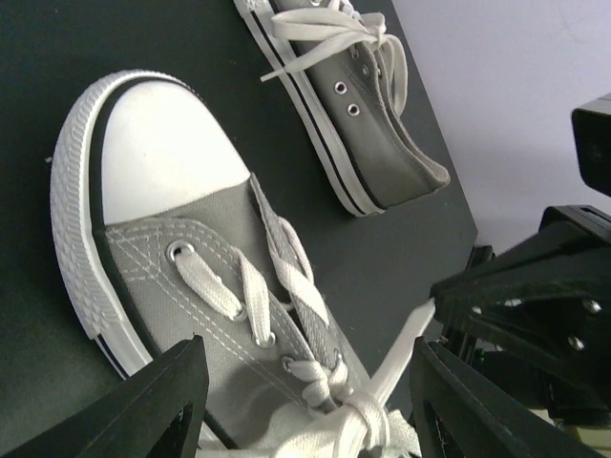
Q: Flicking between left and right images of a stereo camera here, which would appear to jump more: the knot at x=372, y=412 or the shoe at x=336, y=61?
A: The knot.
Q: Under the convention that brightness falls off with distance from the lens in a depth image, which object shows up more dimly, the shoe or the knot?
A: The shoe.
